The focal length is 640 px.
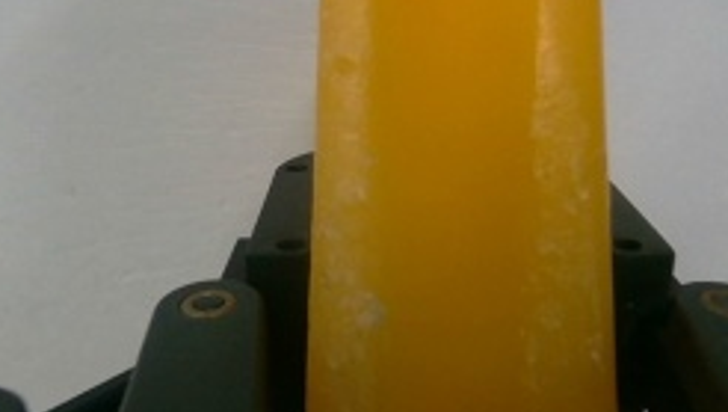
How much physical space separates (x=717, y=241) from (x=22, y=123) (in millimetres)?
144

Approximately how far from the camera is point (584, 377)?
2.50 inches

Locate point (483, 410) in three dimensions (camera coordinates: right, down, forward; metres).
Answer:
(0.012, 0.020, 0.062)

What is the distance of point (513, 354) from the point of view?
6.3cm

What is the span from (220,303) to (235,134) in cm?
5.9

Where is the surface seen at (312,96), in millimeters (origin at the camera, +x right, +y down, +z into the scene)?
(-10, -22, 133)

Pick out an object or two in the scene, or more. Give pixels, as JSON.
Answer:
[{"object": "yellow block", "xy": [460, 220]}]

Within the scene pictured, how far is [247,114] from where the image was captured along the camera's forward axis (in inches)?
5.19

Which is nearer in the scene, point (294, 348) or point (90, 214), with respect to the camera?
point (294, 348)

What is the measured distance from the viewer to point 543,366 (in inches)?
2.49

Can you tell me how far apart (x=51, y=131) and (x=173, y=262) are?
0.117ft

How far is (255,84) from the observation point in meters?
0.133

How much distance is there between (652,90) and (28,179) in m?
0.129

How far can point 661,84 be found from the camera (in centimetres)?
13.6

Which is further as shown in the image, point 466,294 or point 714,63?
point 714,63

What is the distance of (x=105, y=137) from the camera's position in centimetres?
13.0

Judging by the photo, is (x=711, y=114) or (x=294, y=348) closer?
(x=294, y=348)

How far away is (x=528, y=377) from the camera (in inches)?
2.48
